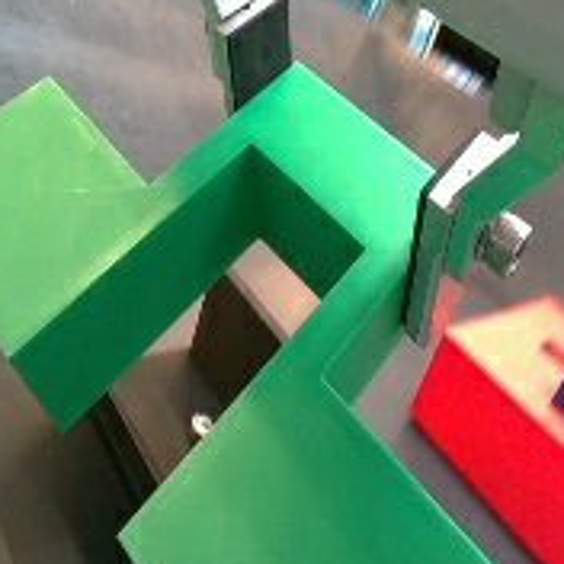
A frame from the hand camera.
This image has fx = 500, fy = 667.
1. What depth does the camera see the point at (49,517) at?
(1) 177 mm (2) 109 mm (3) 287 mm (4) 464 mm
1
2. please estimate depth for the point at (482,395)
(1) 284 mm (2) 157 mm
1
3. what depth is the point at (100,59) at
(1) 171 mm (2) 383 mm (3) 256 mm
2
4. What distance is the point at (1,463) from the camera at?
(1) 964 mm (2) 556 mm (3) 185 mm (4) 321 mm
3
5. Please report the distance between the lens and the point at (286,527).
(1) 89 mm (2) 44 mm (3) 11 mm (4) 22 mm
1
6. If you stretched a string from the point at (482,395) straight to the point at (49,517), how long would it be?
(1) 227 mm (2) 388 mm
1
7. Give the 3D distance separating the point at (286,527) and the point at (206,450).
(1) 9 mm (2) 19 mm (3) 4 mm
2
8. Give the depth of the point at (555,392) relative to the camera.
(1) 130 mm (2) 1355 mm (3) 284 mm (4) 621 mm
3
